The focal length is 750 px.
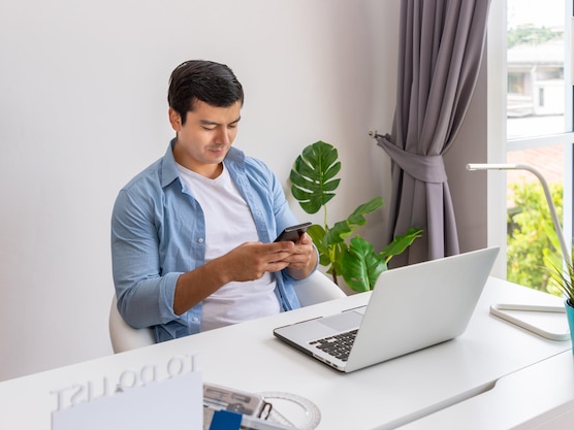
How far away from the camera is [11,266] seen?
2571mm

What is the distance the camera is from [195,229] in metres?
2.13

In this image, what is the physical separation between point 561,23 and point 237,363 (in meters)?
2.74

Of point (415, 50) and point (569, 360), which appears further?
point (415, 50)

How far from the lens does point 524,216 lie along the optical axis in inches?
145

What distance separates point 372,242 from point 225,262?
1771 millimetres

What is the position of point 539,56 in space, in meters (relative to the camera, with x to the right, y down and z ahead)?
(1.20, -0.76, 3.59)

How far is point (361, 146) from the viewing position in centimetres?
342

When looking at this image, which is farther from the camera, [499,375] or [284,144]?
[284,144]

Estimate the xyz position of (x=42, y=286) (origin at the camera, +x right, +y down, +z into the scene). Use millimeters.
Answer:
(-859, 251, 2642)

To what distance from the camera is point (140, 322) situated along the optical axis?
6.39 feet

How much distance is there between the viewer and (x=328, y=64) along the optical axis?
3245 mm

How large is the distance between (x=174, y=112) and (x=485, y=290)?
100 cm

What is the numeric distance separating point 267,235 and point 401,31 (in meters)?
1.41

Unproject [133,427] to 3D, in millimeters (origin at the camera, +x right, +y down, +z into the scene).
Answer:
(-209, 290, 1023)

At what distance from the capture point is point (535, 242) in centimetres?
371

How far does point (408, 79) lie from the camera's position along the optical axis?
325cm

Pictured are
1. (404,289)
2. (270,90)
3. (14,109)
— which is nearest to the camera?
(404,289)

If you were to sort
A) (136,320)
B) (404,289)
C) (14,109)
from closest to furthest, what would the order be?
(404,289), (136,320), (14,109)

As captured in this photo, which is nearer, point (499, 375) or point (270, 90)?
point (499, 375)

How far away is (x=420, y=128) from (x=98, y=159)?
4.46 feet

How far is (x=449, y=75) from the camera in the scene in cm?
304

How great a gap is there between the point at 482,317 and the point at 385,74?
1.81m
